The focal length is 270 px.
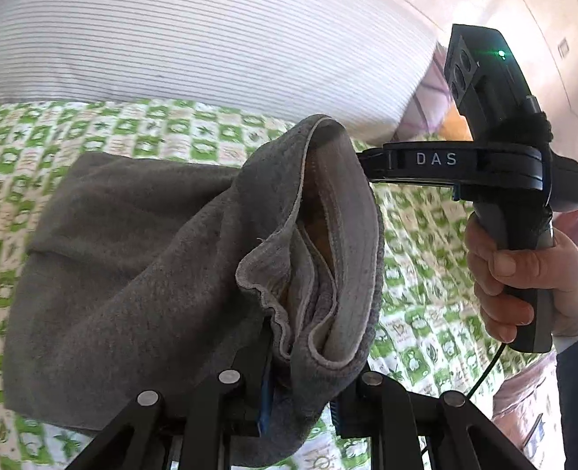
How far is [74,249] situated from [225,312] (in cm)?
13.3

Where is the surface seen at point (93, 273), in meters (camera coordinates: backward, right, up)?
(-0.156, -0.140, -0.025)

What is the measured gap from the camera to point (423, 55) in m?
0.44

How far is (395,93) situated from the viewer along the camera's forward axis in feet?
1.64

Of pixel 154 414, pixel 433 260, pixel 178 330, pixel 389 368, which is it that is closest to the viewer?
pixel 154 414

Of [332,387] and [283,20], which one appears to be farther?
[283,20]

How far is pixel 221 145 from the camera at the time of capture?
0.34 meters

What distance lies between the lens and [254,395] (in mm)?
68

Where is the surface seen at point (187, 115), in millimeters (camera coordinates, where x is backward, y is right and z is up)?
(-354, -151, 178)

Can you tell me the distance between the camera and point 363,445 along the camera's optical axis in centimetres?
17.3

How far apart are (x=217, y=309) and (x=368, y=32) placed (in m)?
0.53

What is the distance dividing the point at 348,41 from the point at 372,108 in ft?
0.53

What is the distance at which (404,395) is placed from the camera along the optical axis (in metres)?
0.06

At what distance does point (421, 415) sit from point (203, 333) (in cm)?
11.7

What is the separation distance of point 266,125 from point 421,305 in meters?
0.34

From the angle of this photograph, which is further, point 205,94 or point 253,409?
point 205,94

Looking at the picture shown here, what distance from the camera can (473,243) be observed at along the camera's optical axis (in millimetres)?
122

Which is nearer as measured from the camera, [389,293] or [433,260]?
[389,293]

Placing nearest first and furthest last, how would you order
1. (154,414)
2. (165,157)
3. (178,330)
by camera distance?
(154,414)
(178,330)
(165,157)

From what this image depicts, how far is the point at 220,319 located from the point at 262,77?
42.7 cm

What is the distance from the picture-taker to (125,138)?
291 millimetres

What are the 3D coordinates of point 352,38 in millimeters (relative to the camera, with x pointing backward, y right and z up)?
(-397, 112, 367)

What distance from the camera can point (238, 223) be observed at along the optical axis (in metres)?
0.15
